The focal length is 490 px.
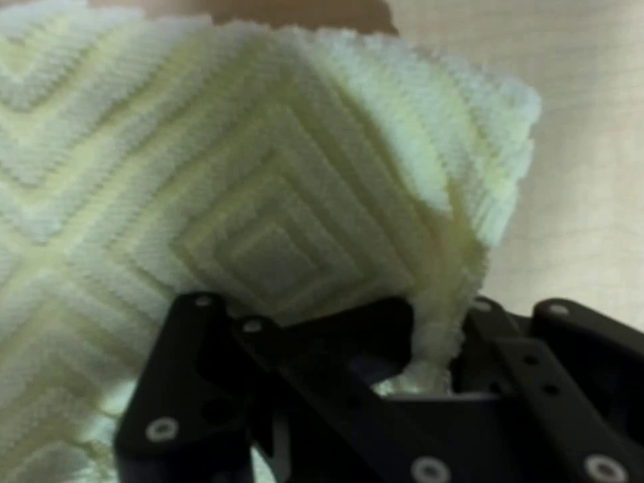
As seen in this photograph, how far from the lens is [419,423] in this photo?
8.8 centimetres

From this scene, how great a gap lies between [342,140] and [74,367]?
3.80 inches

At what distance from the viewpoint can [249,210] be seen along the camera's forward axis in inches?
5.16

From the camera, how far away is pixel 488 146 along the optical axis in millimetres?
129

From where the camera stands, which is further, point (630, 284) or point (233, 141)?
point (630, 284)

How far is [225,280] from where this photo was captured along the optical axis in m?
0.135

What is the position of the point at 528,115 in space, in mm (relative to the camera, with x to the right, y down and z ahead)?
(54, -33, 129)

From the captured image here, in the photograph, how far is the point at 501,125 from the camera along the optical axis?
12.9 cm

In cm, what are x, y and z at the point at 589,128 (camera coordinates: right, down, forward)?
(10.1, -4.2, 18.7)

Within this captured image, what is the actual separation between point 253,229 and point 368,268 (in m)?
0.034

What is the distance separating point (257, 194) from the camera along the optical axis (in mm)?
130

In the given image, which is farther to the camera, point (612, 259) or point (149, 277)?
point (612, 259)

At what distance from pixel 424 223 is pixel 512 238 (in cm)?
6.6

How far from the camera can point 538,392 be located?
0.287ft

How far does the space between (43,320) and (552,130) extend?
17.9cm

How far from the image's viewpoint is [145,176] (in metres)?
0.127

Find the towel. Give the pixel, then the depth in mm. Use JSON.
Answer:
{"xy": [80, 181], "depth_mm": 126}

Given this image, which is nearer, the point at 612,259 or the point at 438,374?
the point at 438,374
